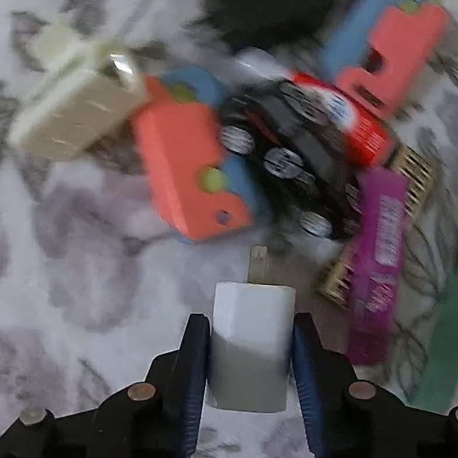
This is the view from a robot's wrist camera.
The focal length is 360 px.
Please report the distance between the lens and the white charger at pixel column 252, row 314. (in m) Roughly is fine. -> approximately 0.11 m
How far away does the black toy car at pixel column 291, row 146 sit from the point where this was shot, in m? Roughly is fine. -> approximately 0.12 m
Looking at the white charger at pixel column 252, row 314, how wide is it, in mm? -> approximately 25 mm
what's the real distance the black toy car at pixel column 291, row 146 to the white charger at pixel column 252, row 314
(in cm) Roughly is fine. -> approximately 6 cm
